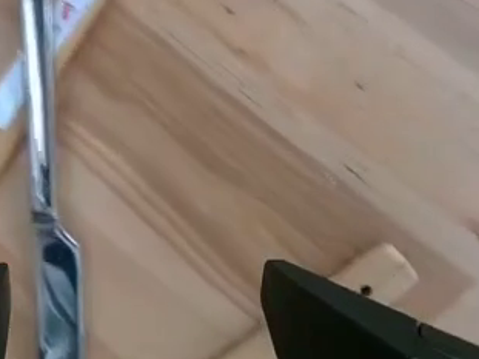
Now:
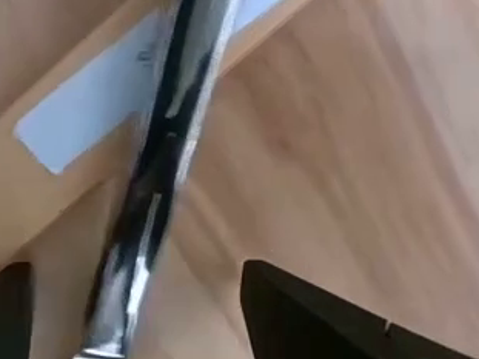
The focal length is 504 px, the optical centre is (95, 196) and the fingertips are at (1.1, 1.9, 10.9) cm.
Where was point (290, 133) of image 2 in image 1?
[116, 87]
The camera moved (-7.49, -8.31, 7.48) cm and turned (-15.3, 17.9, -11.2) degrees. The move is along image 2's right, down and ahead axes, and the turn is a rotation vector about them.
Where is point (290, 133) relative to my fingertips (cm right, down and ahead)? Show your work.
In image 1: (116, 87)
Lens distortion: small
Without the rotation = (116, 87) rotated by (15.3, -17.9, 11.2) degrees = (-12, -82)
Disparity in x = -12 − 290 = -302 px
Pixels from centre = -12 − 95 = -107 px
Depth = (focal length × move right − pixels from centre × move ahead) / disparity = (504 × (-7.49) − (-107) × 7.48) / (-302) = (-3774.96 − (-800.36)) / (-302) = -2974.6 / (-302) = 9.8 cm
Right of the camera = (x − centre x) × depth / focal length = (290 − 95) × 9.8 / 504 = 3.8 cm
Down from the camera = (y − centre y) × depth / focal length = (133 − 196) × 9.8 / 504 = -1.2 cm
From the fingertips = (right, down, depth) − fingertips = (3.8, -1.2, 9.8) − (1.1, 1.9, 10.9) = (2.7, -3.1, -1.1) cm
Would the fingertips close on that exact spot? no
